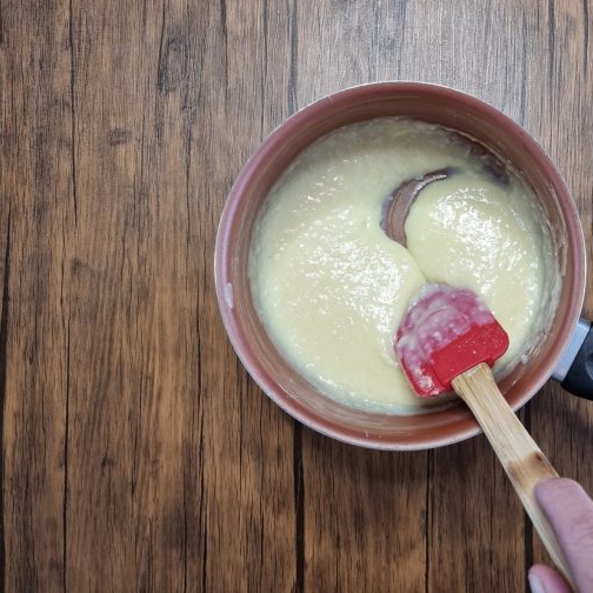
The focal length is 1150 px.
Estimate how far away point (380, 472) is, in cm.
55.9
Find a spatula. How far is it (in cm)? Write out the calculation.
Location: (465, 367)
Opposite edges: (425, 290), (571, 584)
Apparent size = sqrt((571 - 425)^2 + (584 - 290)^2) = 328 px
Actual size: about 14.5 cm
Depth = focal length * actual size / apparent size = 1150 * 14.5 / 328 = 50.8 cm
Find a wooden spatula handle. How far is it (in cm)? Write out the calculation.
Location: (512, 450)
Opposite edges: (472, 370), (571, 584)
Apparent size = sqrt((571 - 472)^2 + (584 - 370)^2) = 236 px
Actual size: about 10.0 cm
Depth = focal length * actual size / apparent size = 1150 * 10.0 / 236 = 48.7 cm
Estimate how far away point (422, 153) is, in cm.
54.6
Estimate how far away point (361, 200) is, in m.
0.54
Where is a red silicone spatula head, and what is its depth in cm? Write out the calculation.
Location: (446, 338)
Opposite edges: (405, 372), (486, 307)
Apparent size = sqrt((486 - 405)^2 + (372 - 307)^2) = 104 px
Actual size: about 4.6 cm
Depth = focal length * actual size / apparent size = 1150 * 4.6 / 104 = 50.9 cm
